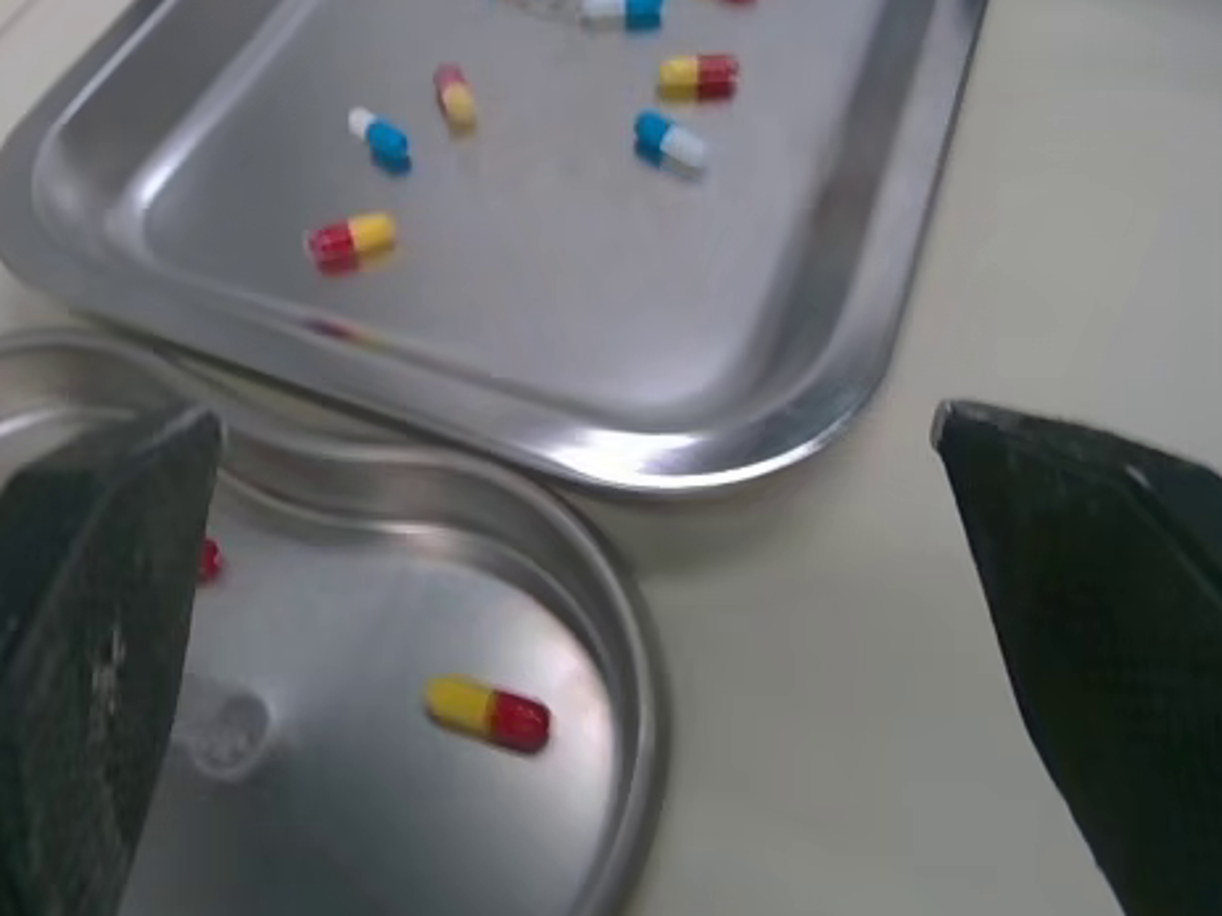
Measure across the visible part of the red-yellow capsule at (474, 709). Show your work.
Actual span ~ 2.2 cm
Edges: (426, 694), (549, 734)
Apparent span = sqrt((549 - 426)**2 + (734 - 694)**2) = 129 px
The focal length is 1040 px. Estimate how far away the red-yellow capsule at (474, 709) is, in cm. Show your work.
Depth = focal length * actual span / apparent span = 1040 * 2.2 / 129 = 17.7 cm
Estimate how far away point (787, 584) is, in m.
0.185
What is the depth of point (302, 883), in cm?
16.4
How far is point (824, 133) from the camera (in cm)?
25.7
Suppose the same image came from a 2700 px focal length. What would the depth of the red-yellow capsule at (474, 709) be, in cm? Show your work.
Depth = focal length * actual span / apparent span = 2700 * 2.2 / 129 = 46.0 cm
